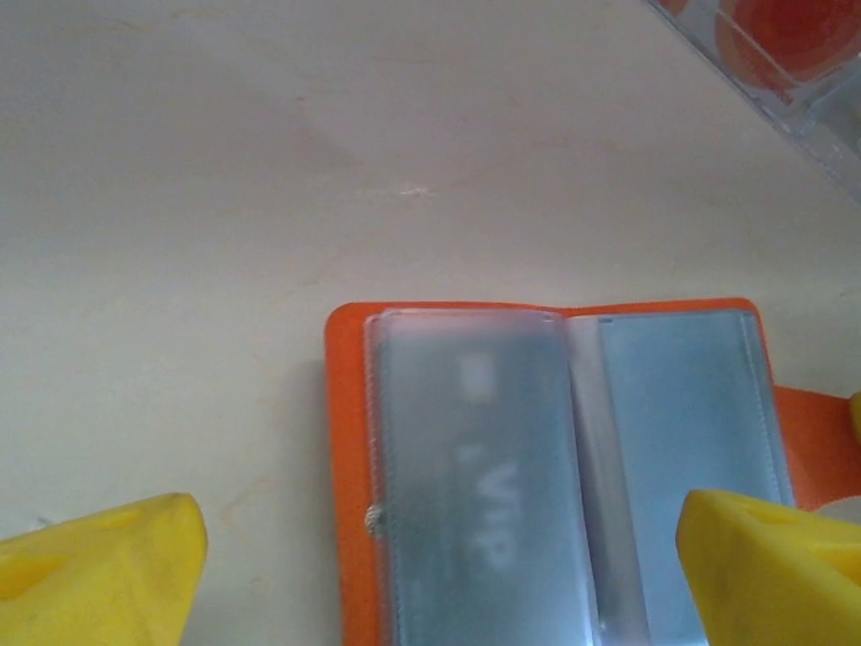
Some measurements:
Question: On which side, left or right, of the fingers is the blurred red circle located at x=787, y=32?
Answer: To line up with the blurred red circle located at x=787, y=32, the gripper must shift right.

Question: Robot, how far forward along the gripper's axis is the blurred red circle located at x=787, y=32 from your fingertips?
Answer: The along-axis distance from the fingertips to the blurred red circle located at x=787, y=32 works out to 6 in.

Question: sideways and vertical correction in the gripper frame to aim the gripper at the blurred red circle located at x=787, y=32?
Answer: The in-plane displacement from the gripper axis to the blurred red circle located at x=787, y=32 amounts to 5 in to the right and 3 in up.

